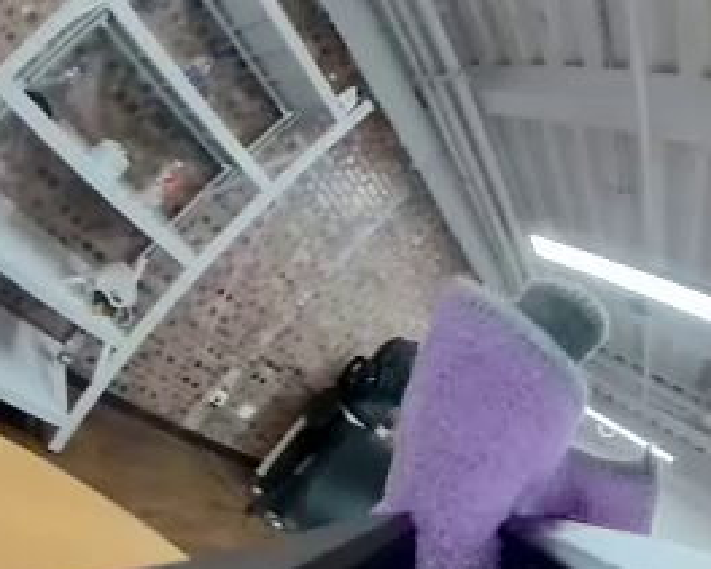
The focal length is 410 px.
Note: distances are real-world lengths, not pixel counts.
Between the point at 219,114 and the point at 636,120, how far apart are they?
1954mm

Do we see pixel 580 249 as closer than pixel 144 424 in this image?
Yes

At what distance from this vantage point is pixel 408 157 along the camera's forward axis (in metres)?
2.634

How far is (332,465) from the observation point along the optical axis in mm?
2319

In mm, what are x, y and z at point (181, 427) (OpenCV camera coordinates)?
(-1109, 862, 2458)

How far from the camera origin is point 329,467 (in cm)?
231.5

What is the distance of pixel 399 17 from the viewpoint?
1962mm

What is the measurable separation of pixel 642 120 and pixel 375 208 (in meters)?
1.685

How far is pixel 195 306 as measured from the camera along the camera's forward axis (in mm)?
2285

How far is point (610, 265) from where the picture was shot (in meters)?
1.788

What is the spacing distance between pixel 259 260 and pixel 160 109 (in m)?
0.946

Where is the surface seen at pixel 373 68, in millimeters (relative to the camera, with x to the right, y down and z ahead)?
(60, -1264, 2274)

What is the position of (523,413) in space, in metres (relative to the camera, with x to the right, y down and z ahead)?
(0.042, 0.033, 0.093)

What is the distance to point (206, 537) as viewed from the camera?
5.987 ft

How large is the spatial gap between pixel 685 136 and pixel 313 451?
2.590 metres

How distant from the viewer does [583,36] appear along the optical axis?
1.597 metres

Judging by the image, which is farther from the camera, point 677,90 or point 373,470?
point 373,470

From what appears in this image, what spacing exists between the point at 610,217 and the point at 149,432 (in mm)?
3191

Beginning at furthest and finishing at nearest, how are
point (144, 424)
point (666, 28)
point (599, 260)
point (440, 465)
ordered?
1. point (144, 424)
2. point (599, 260)
3. point (666, 28)
4. point (440, 465)

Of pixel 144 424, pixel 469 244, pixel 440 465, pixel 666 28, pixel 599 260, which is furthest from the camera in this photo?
pixel 469 244

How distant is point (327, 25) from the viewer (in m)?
2.073

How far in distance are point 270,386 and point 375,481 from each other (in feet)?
3.021
